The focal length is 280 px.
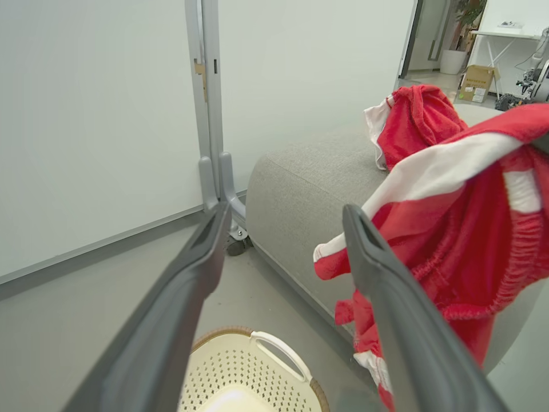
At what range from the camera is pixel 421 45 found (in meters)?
3.84

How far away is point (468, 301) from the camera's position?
6.68 inches

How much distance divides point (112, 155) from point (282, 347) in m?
0.57

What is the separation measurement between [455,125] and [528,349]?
55.6 centimetres

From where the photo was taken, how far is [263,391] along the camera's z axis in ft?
1.64

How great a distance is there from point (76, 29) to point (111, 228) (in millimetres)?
462

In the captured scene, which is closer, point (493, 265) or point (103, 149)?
point (493, 265)

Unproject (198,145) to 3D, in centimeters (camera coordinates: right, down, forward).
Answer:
(-21.7, -17.4, 79.9)

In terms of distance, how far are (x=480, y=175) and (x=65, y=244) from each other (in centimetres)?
82.9

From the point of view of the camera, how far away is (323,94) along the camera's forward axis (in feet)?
3.39

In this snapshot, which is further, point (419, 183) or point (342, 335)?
point (342, 335)

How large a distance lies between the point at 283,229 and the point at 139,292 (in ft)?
1.34

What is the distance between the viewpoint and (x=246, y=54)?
0.77m

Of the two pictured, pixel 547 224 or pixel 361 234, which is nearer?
pixel 361 234

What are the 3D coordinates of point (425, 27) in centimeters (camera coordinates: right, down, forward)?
(210.5, -248.3, 371.9)

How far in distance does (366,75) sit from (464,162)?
3.871 ft

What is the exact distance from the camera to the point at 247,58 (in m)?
0.77

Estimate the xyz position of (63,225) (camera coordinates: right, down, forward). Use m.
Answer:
(-0.502, 0.047, 0.659)

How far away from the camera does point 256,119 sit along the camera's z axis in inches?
34.88

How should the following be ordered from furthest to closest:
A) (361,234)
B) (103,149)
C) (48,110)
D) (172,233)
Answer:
(172,233)
(103,149)
(48,110)
(361,234)

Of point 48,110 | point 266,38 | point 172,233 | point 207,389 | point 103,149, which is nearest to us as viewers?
point 207,389

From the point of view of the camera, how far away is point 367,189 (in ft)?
1.59

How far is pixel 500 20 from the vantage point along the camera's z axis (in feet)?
9.04
